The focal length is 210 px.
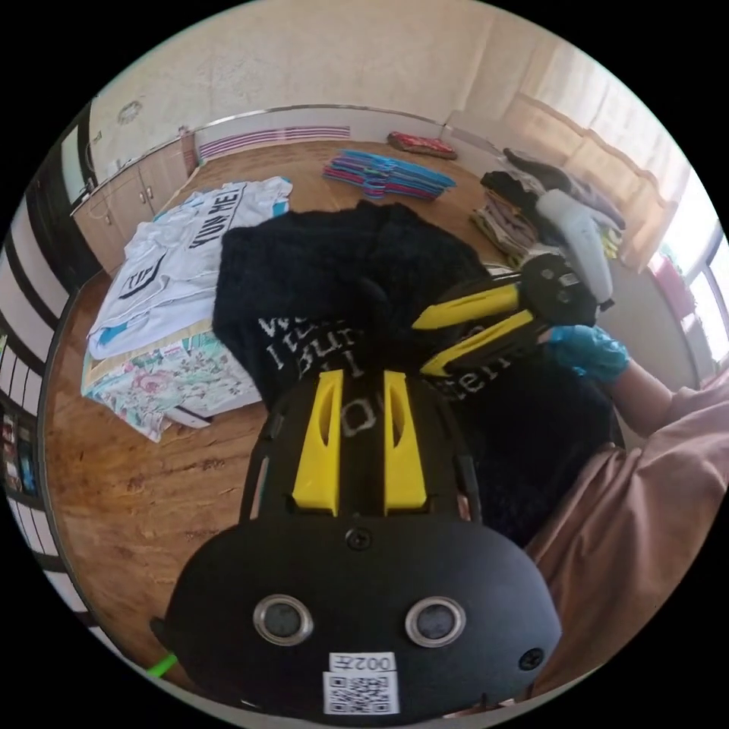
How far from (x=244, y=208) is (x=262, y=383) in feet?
1.968

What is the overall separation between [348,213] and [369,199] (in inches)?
7.91

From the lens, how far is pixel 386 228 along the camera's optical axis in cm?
39.8

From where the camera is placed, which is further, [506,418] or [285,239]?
[285,239]

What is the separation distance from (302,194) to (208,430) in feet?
3.279

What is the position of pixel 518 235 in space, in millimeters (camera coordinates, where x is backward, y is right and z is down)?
(-508, 486, -439)

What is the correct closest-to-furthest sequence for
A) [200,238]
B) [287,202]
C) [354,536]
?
[354,536]
[200,238]
[287,202]

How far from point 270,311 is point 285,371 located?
10.0 cm

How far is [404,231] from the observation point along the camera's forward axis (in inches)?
16.12

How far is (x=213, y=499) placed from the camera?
640 millimetres

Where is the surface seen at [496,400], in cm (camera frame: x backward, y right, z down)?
(-23.5, 15.8, 3.6)

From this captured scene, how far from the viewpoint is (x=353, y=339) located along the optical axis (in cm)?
28.1

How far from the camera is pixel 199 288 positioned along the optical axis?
1.069 feet

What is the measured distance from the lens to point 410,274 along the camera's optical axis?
35.3 cm

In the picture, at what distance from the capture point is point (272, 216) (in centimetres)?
47.2

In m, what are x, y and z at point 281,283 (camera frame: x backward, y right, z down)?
(-0.323, -0.145, -0.146)

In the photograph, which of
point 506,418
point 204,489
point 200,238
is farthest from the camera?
point 204,489

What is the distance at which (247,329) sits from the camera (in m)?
0.319

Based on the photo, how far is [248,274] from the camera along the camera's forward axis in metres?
0.315

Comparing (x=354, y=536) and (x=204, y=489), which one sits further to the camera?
(x=204, y=489)

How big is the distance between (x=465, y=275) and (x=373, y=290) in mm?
219

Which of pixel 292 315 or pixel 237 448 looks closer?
pixel 292 315

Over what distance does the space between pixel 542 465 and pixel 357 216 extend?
627 millimetres
